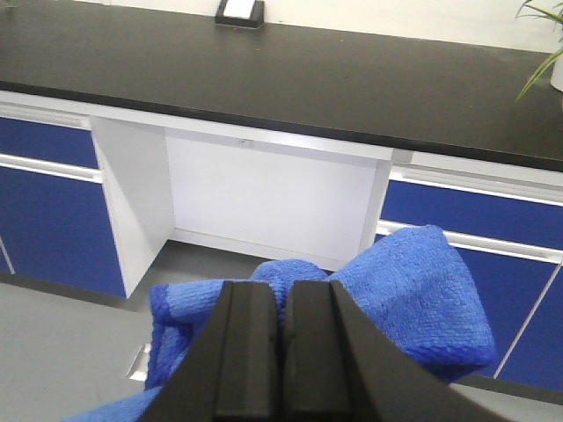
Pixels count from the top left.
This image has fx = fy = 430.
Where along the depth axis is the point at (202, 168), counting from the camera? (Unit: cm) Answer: 142.7 centimeters
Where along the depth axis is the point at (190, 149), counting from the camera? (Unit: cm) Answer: 139.6 centimeters
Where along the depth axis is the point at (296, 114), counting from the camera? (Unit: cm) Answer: 88.6 centimeters
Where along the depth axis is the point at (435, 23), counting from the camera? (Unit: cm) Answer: 136.6 centimeters
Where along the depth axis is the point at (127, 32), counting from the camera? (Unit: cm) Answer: 128.3 centimeters
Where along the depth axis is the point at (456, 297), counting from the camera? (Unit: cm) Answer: 14.2 centimeters
